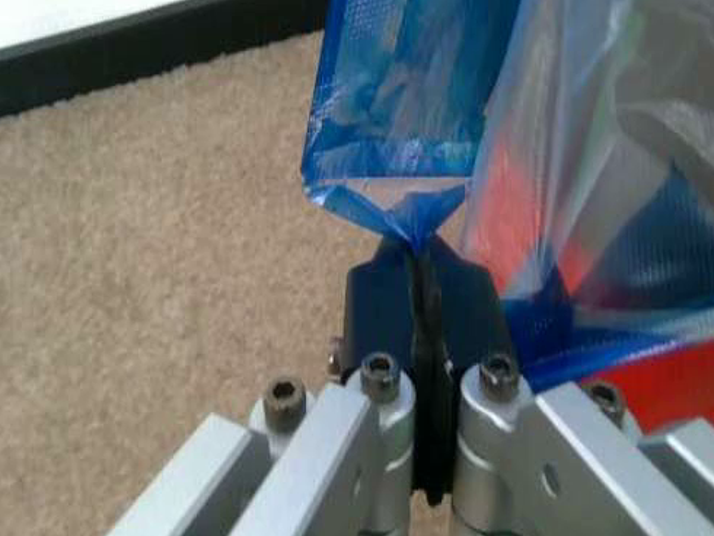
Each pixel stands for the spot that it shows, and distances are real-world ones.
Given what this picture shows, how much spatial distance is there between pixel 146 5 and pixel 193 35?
42mm

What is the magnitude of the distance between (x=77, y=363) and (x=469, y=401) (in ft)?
1.12

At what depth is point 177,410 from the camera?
12.72 inches

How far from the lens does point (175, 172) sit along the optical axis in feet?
1.34

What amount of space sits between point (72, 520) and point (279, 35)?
0.34 meters

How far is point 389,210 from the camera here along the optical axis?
0.415 feet

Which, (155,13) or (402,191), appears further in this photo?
(155,13)

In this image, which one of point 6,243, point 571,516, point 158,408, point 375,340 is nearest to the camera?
point 571,516

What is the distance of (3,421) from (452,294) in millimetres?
355

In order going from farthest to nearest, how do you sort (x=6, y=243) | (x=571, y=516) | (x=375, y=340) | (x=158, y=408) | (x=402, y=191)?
1. (x=6, y=243)
2. (x=158, y=408)
3. (x=402, y=191)
4. (x=375, y=340)
5. (x=571, y=516)

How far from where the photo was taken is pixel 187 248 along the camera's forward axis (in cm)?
37.8

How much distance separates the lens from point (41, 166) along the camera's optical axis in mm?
421

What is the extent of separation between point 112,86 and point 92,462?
27.2cm

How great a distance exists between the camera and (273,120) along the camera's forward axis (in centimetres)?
42.4

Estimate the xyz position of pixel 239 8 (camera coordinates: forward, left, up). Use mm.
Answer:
(433, 108, 179)

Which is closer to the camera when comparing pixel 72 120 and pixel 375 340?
pixel 375 340

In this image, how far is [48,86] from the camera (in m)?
0.44

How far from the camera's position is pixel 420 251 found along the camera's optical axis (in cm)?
12.2

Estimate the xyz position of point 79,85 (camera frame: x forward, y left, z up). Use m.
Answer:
(0.443, 0.260, 0.129)

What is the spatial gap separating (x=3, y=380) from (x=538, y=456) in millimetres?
390

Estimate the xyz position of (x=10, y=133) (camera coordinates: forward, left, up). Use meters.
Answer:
(0.439, 0.320, 0.094)

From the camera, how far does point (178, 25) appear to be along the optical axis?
43.1cm

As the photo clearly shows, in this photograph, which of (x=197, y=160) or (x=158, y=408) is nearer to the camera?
(x=158, y=408)
